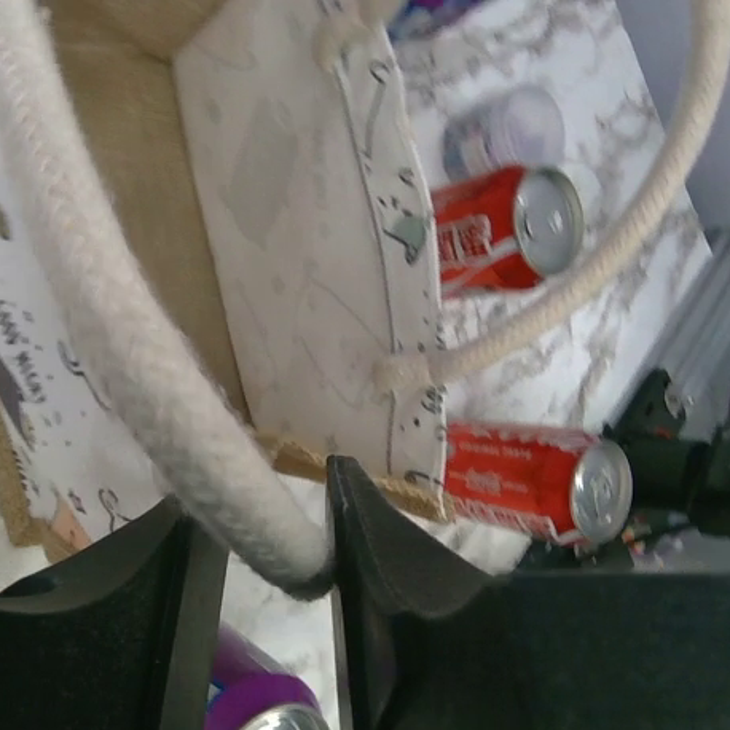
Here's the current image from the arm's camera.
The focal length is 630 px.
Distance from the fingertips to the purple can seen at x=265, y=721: 5 inches.
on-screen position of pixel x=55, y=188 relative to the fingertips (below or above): Above.
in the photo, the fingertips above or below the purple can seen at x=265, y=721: Above.
